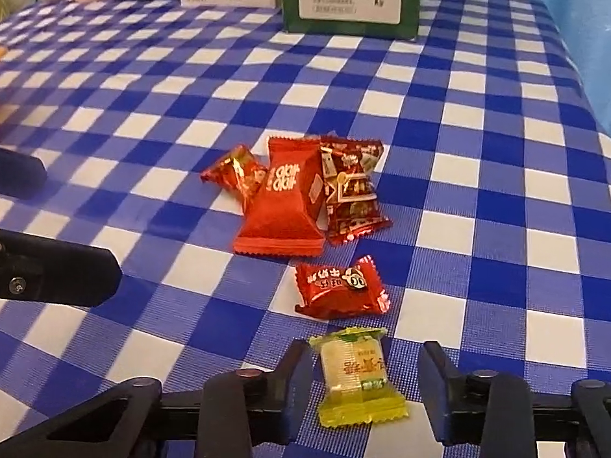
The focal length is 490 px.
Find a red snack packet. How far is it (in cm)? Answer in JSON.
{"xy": [331, 292], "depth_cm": 19.6}
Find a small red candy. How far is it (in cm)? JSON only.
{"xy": [237, 172], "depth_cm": 25.3}
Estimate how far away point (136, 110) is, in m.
0.332
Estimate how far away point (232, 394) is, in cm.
8.4
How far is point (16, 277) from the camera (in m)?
0.102
